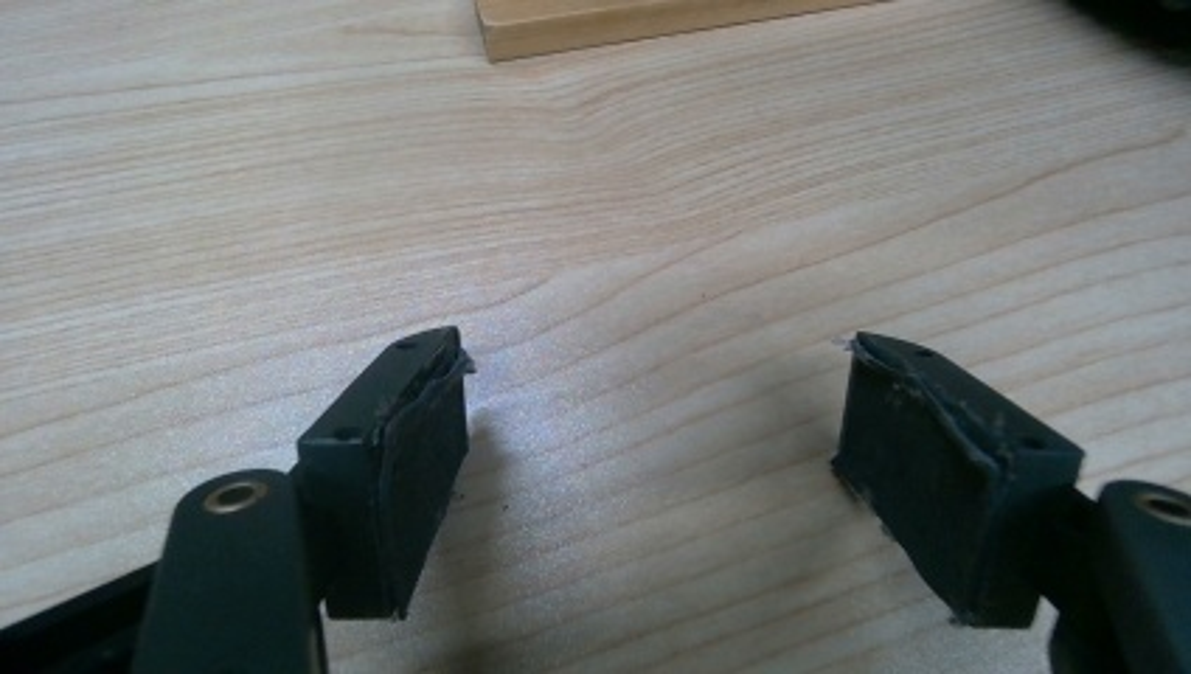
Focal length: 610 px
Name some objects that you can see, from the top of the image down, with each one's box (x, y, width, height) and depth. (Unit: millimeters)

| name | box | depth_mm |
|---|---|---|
| black object | [0, 329, 472, 345] | 62 |
| black object | [831, 334, 360, 340] | 77 |

